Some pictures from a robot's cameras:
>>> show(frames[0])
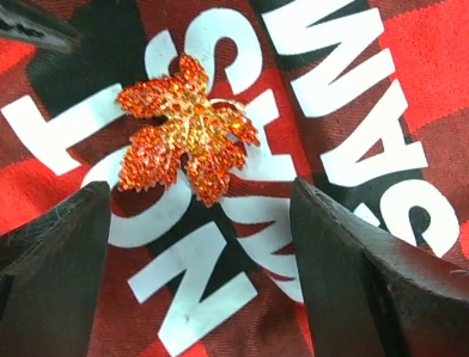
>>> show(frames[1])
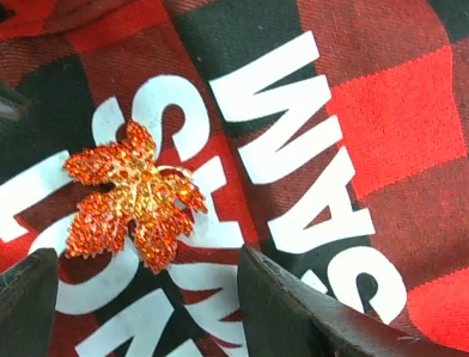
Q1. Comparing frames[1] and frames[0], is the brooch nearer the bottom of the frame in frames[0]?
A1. no

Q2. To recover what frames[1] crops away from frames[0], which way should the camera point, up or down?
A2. down

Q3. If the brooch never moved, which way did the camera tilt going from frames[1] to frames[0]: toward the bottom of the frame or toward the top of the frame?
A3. toward the bottom of the frame

